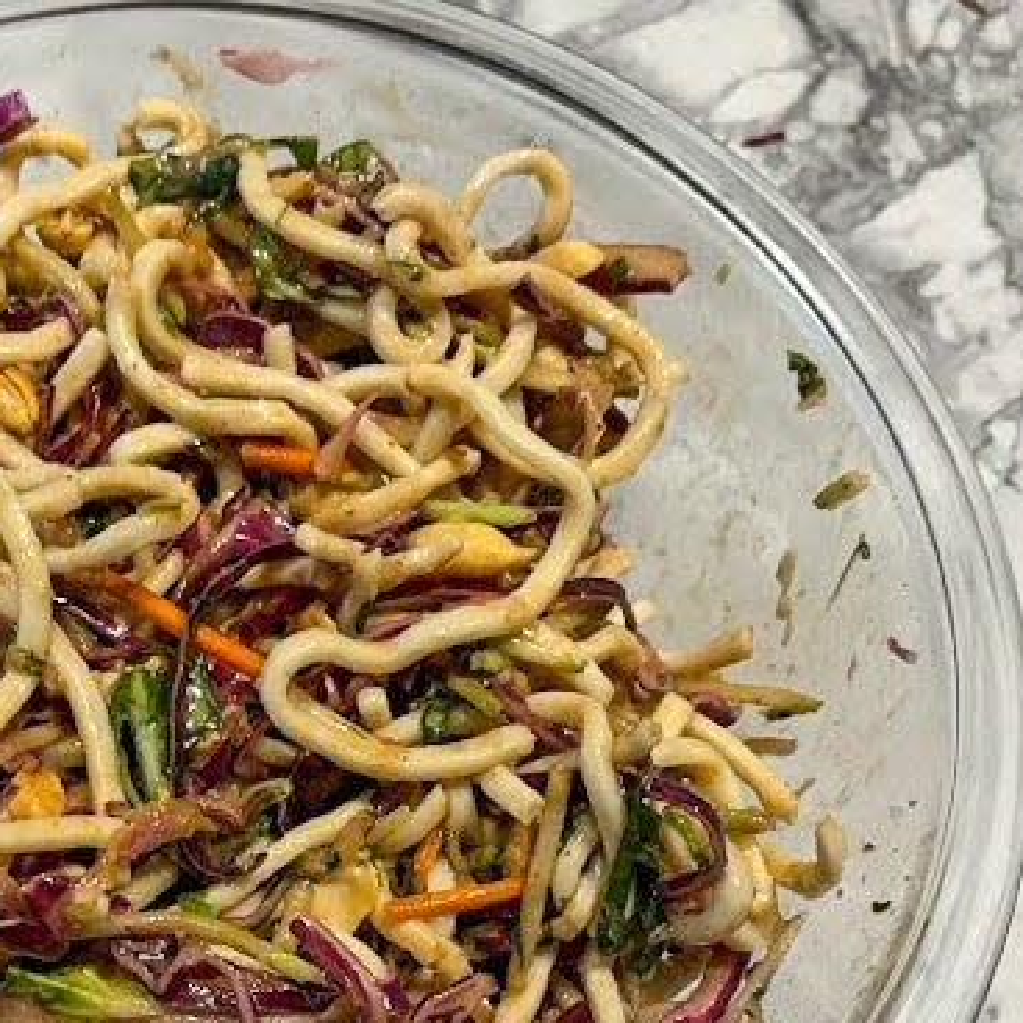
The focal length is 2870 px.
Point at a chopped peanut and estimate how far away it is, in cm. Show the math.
Location: (473, 549)
Edge pixels: (412, 535), (529, 562)
Apparent size = √((529 − 412)² + (562 − 535)²) = 120 px
True size ≈ 1.7 cm
Distance from the camera = focal length × true size ÷ apparent size = 2870 × 1.7 ÷ 120 = 40.7 cm
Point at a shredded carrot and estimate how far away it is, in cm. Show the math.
Location: (182, 624)
Edge pixels: (95, 576), (259, 671)
Apparent size = √((259 − 95)² + (671 − 576)²) = 190 px
True size ≈ 2.7 cm
Distance from the camera = focal length × true size ÷ apparent size = 2870 × 2.7 ÷ 190 = 40.8 cm
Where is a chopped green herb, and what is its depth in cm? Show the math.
Location: (632, 888)
Edge pixels: (629, 968), (640, 785)
Apparent size = √((640 − 629)² + (968 − 785)²) = 183 px
True size ≈ 2.6 cm
Distance from the camera = focal length × true size ÷ apparent size = 2870 × 2.6 ÷ 183 = 40.8 cm
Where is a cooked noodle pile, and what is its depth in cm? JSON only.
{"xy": [151, 707], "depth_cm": 40.7}
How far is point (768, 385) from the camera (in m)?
0.465
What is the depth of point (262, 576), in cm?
41.9
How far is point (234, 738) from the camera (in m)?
0.408
